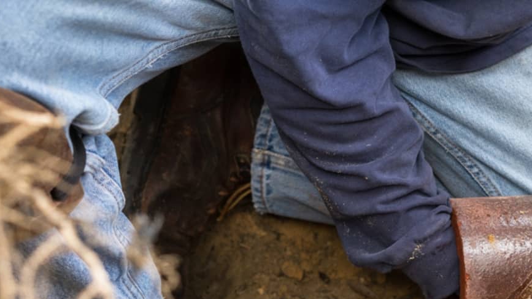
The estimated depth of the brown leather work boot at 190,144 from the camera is 1466 mm.
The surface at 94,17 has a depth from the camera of 1114 mm.
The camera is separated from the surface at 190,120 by 1461 mm.
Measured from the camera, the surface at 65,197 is 1056 mm away.
